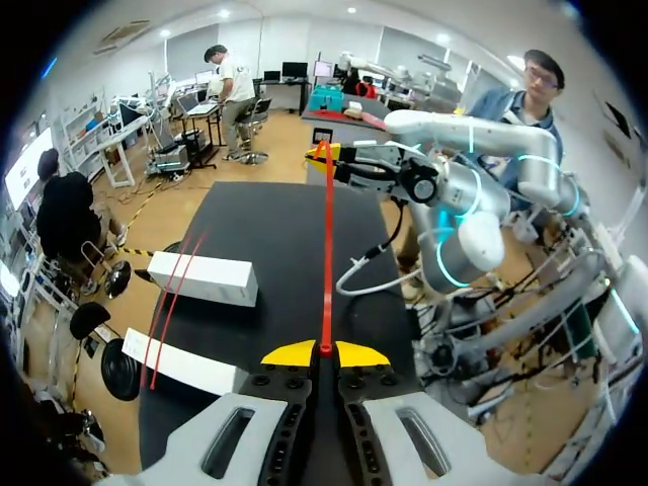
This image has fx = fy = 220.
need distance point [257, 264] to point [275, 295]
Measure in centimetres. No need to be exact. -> 11 cm
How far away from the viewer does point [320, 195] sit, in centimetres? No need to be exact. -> 81 cm
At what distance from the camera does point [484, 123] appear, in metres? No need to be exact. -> 0.35 m
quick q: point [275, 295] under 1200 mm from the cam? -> yes
